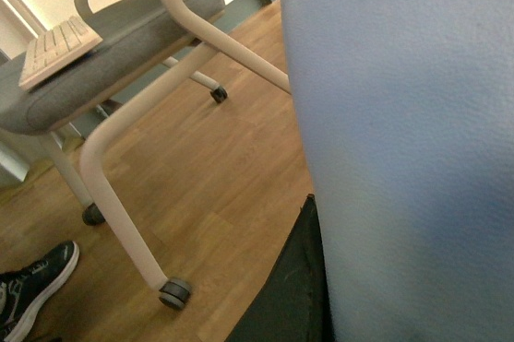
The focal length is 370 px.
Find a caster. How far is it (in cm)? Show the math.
Position in the image: (175, 293)
Endpoints: (163, 287), (187, 300)
Size in pixels = √((187 - 163)² + (300 - 287)²) = 27 px
True size ≈ 5.4 cm
Depth = focal length × true size / size in pixels = 370 × 5.4 / 27 = 74.0 cm
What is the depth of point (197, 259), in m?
0.797
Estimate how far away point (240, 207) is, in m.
0.872
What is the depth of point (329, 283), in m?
0.072
